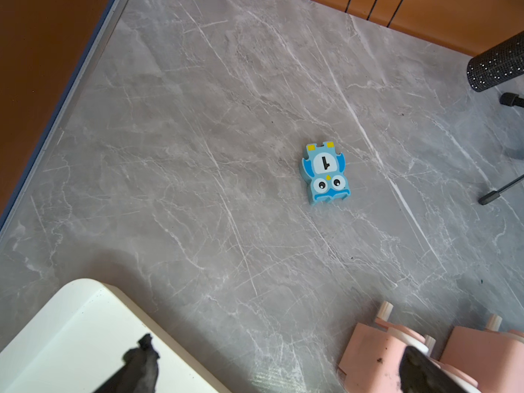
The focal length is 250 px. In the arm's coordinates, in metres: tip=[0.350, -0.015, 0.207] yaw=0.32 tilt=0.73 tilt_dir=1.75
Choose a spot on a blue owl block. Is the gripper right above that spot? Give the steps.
Blue owl block: at (322, 164)
Going straight down, the gripper lands at: (260, 312)
Offset right in the picture ≈ 0.072 m
Offset up in the picture ≈ 0.162 m
Picture right, in the arm's axes = (cos(yaw), sin(yaw)) = (cos(0.32), sin(0.32)) = (0.949, 0.315)
Picture up, in the arm's axes = (-sin(yaw), cos(yaw)) = (-0.315, 0.949)
Move = offset right * picture right + offset up * picture up = 0.072 * (0.949, 0.315) + 0.162 * (-0.315, 0.949) = (0.017, 0.176) m
Target = tip + move = (0.350, -0.015) + (0.017, 0.176) = (0.367, 0.161) m
Distance to move = sqrt(0.017^2 + 0.176^2) = 0.177 m
Lined up (within 0.02 m)? 0.177 >= 0.02, so no
